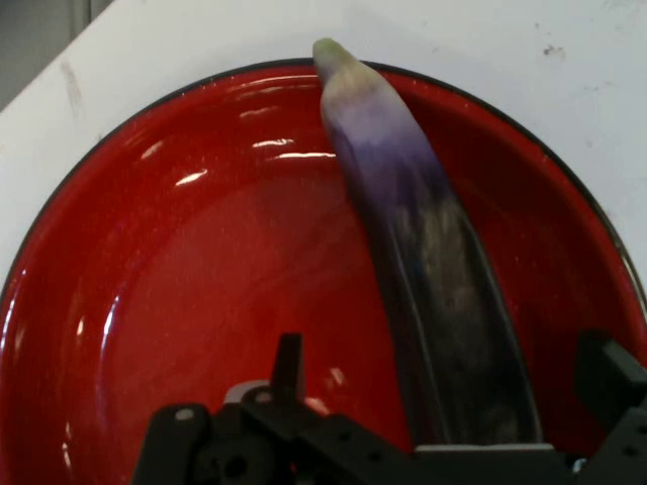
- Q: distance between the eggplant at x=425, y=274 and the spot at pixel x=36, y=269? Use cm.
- approximately 15.0 centimetres
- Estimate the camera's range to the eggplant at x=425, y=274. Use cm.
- approximately 20.1 centimetres
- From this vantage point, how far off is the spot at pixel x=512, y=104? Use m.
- approximately 0.256 metres
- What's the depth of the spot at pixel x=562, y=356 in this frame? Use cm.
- approximately 22.8 centimetres
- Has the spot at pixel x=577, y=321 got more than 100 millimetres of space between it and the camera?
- yes
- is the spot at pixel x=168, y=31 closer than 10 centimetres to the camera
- no
